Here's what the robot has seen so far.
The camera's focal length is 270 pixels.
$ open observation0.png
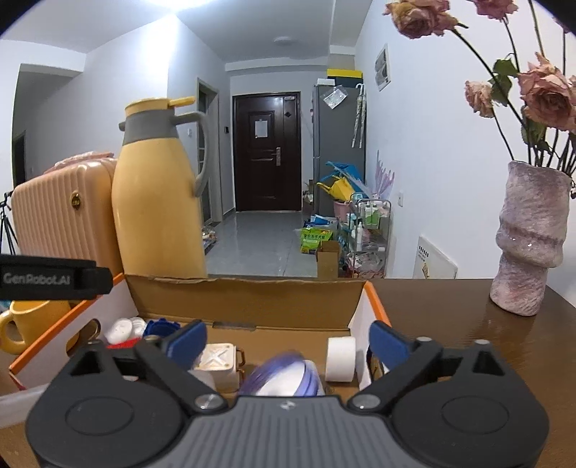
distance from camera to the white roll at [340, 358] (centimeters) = 23
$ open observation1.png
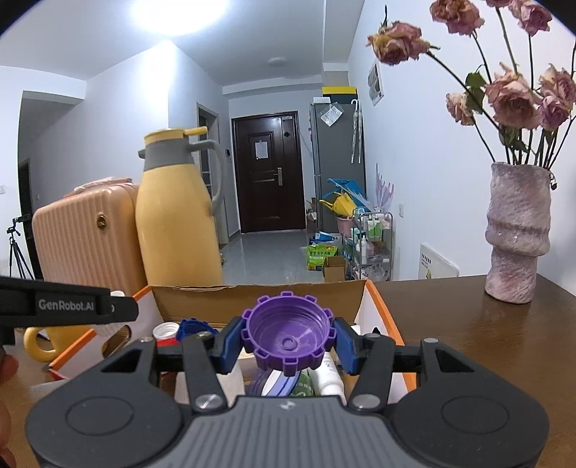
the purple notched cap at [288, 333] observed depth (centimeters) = 14
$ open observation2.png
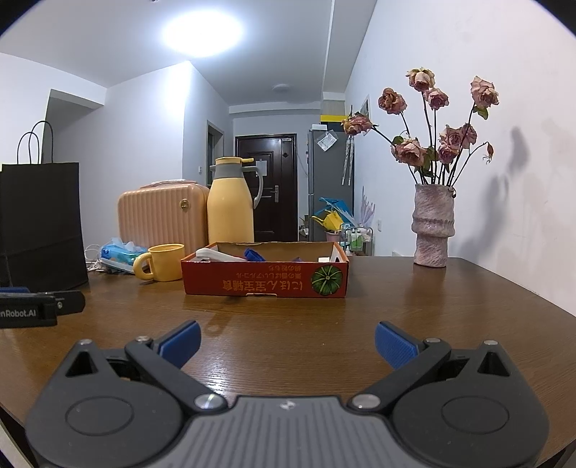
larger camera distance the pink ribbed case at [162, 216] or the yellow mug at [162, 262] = pink ribbed case
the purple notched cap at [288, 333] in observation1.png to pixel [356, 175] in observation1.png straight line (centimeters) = 289
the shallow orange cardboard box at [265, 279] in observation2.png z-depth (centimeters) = 50
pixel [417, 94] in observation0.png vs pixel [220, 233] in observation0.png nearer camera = pixel [417, 94] in observation0.png
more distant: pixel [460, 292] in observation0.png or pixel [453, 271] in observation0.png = pixel [453, 271] in observation0.png
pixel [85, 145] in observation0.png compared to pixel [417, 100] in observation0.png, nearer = pixel [417, 100] in observation0.png
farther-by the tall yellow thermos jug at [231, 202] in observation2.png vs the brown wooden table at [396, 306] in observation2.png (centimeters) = 28
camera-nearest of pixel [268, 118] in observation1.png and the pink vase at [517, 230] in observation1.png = pink vase at [517, 230] in observation1.png
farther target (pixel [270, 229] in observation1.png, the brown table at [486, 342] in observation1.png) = pixel [270, 229] in observation1.png
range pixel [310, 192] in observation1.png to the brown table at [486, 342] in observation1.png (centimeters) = 435
